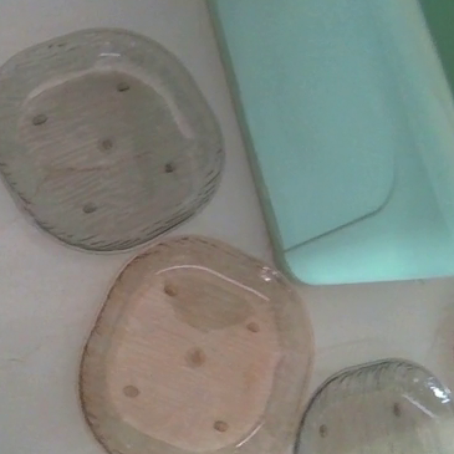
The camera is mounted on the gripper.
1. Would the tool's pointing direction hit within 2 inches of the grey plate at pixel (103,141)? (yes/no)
No.
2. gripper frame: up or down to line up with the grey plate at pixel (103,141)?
down
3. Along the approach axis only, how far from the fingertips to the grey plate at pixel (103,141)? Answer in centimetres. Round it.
24
